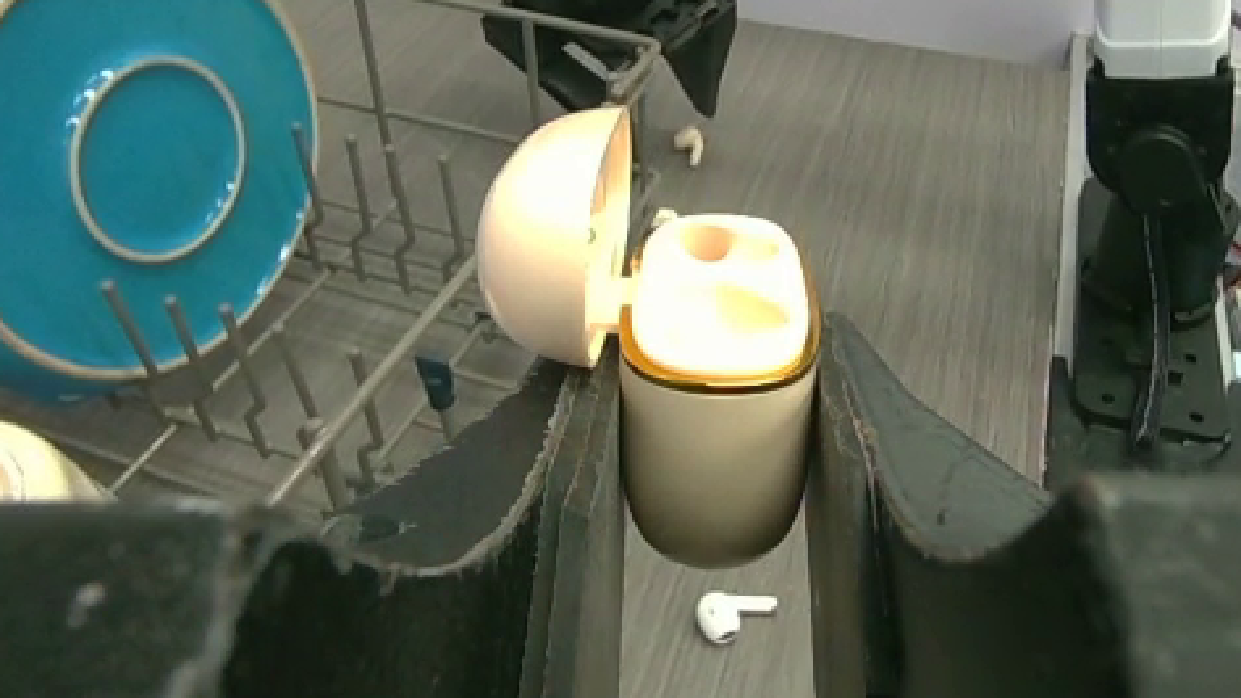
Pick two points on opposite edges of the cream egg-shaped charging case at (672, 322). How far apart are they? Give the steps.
Actual size: about 5.1 cm
Edge pixels: (537, 129), (799, 504)
Apparent size = sqrt((799 - 537)^2 + (504 - 129)^2) = 457 px
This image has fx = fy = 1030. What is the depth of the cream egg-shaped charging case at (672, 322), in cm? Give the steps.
Distance from the camera = focal length * actual size / apparent size = 1030 * 5.1 / 457 = 11.5 cm
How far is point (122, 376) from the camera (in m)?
0.39
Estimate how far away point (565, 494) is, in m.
0.08
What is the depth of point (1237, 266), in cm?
57.6
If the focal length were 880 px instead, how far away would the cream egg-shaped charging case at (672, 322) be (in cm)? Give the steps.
Distance from the camera = focal length * actual size / apparent size = 880 * 5.1 / 457 = 9.8 cm
